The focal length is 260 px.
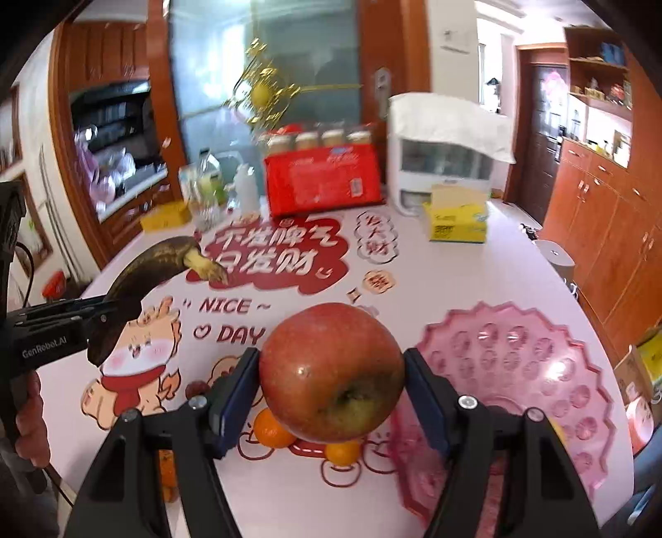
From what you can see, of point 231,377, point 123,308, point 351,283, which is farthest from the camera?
point 351,283

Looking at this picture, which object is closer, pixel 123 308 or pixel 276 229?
pixel 123 308

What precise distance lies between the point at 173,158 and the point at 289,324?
889 mm

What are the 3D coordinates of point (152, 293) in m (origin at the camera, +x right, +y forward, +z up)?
(-0.364, 0.418, -0.016)

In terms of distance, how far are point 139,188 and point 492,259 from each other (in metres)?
1.929

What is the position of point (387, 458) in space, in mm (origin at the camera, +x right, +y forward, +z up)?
(54, 203, -171)

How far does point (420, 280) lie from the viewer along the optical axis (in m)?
0.402

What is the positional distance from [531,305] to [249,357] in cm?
44.4

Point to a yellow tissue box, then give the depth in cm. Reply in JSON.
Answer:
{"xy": [457, 219], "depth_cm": 45.6}

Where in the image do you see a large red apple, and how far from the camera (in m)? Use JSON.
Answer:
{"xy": [331, 373], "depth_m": 0.089}

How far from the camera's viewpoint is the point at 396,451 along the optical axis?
0.152 meters

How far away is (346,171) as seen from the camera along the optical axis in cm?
56.6

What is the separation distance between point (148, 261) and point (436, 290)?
380mm

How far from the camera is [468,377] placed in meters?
0.243

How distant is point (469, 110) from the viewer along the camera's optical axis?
1.310 ft

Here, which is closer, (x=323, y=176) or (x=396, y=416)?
(x=396, y=416)

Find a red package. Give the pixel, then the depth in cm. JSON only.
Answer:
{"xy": [323, 178], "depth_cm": 56.1}

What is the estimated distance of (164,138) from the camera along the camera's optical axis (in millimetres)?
613

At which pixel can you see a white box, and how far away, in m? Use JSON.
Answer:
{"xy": [447, 166], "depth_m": 0.487}

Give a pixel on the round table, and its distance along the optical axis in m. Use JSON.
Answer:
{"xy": [414, 265], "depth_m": 0.432}

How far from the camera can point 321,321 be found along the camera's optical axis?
10.1cm

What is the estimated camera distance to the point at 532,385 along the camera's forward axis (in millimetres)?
217

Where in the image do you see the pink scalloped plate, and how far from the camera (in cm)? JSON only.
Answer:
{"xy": [517, 364], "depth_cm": 23.6}
